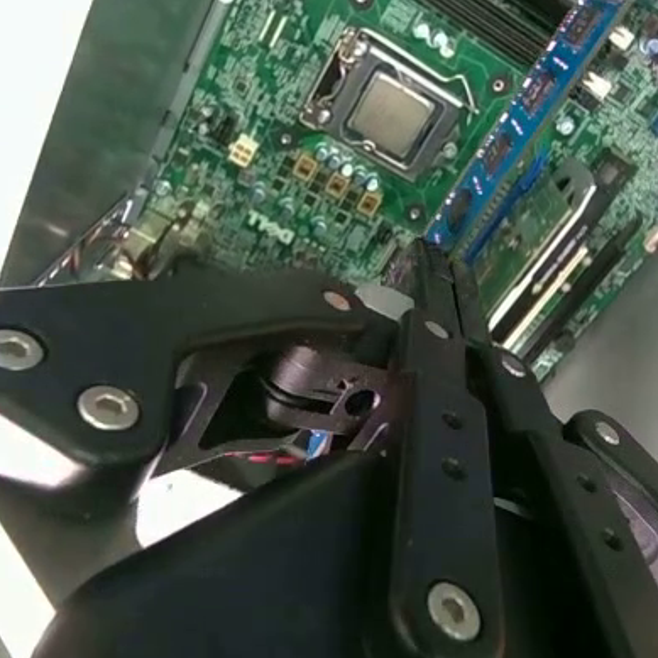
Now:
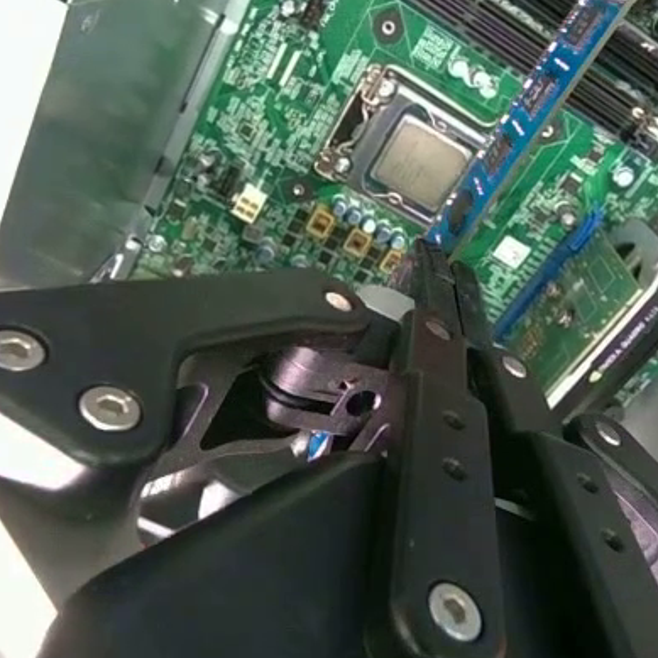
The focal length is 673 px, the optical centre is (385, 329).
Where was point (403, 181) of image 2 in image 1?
[376, 130]
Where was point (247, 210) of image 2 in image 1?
[242, 155]
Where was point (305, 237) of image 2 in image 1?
[292, 181]
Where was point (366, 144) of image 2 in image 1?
[343, 98]
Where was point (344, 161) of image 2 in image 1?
[325, 113]
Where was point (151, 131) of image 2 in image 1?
[159, 88]
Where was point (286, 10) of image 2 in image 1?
out of view
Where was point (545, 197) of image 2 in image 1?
hidden
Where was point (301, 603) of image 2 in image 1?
on the gripper
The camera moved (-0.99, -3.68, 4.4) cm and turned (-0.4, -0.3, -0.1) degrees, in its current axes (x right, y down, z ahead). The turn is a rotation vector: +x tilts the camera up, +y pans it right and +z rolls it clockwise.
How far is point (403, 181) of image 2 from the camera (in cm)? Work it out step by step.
Match in image 1: (376, 130)
Lens distortion: small
Without the rotation = (376, 130) rotated by (0.4, 0.3, 0.1) degrees = (380, 125)
Parallax in y = 125 - 181 = -56 px
Pixels from centre = 125 - 329 = -204 px
Depth = (focal length × move down - pixels from centre × move ahead) / parallax = (673 × (-3.68) - (-204) × 4.4) / (-56) = (-2476.64 - (-897.6)) / (-56) = -1579.04 / (-56) = 28.2 cm
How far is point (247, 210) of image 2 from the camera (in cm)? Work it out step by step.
Match in image 1: (242, 155)
Lens distortion: small
Without the rotation = (242, 155) rotated by (0.4, 0.3, 0.1) degrees = (246, 150)
Parallax in y = 150 - 210 = -60 px
Pixels from centre = 150 - 329 = -179 px
Depth = (focal length × move down - pixels from centre × move ahead) / parallax = (673 × (-3.68) - (-179) × 4.4) / (-60) = (-2476.64 - (-787.6)) / (-60) = -1689.04 / (-60) = 28.2 cm
